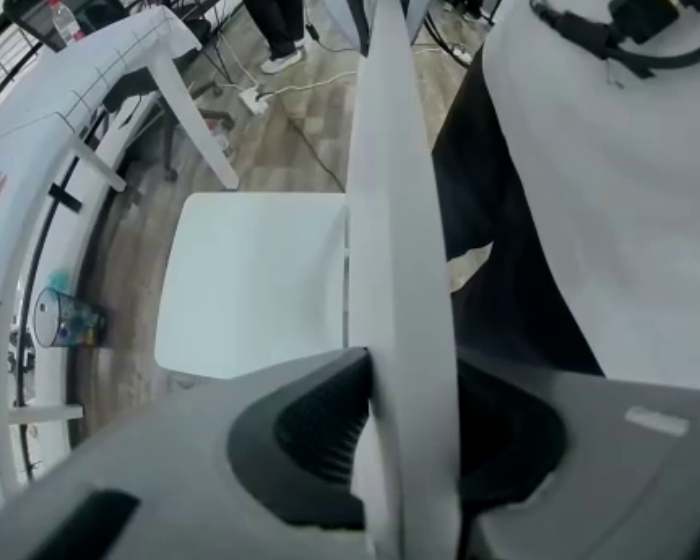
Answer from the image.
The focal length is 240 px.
Can you tell me whether point 247,174 or the seat at 252,281 is closer to the camera?
the seat at 252,281
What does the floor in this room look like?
It has a brownish-grey wood-plank look, with some cables lying across it.
Estimate the real-world distance between point 247,174 and the seat at 252,281. Measure in m.
0.780 m
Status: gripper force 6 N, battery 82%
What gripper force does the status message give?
6 N
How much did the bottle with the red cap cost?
I can't tell that from the photo.
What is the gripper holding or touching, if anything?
It seems to be against a long white bar or panel.
how much deeper in the frame is point 288,93 than point 207,307
Measure in m.
0.667 m
